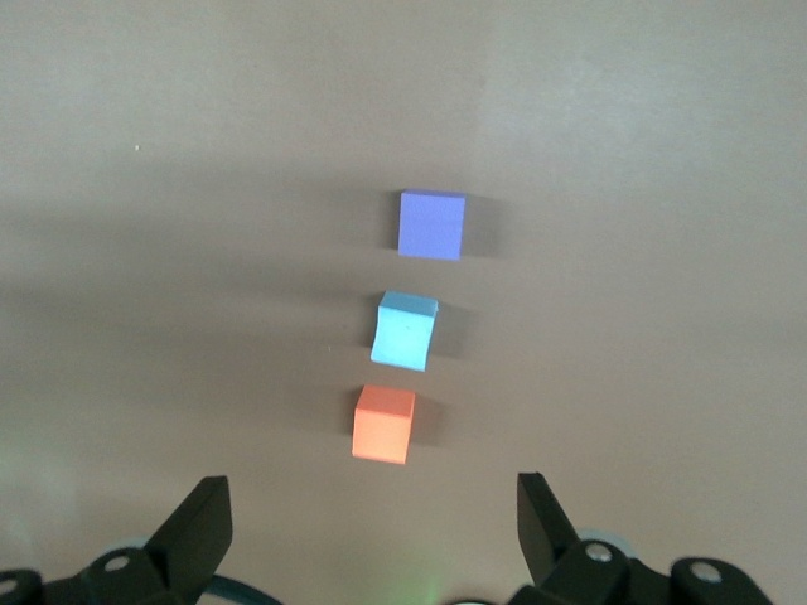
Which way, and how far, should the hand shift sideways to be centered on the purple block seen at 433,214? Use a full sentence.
The sideways correction needed to align the end effector with the purple block seen at 433,214 is 1.5 inches to the right.
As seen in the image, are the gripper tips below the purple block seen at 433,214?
Yes.
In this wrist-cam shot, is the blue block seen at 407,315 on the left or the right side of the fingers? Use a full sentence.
Relative to the gripper, the blue block seen at 407,315 is on the right.
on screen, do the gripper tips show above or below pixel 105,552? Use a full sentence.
The gripper tips appear above pixel 105,552 in the photo.
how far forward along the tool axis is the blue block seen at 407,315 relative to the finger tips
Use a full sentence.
Projected onto the approach axis, the distance from the fingertips to the blue block seen at 407,315 comes to 13.4 inches.
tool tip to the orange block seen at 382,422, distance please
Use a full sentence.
The gap between the jaw tips and the orange block seen at 382,422 is about 15.2 inches.
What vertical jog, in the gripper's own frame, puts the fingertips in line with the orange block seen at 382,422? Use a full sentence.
The up/down move of the end effector in its own frame that lines it up with the orange block seen at 382,422 is 4.5 inches down.
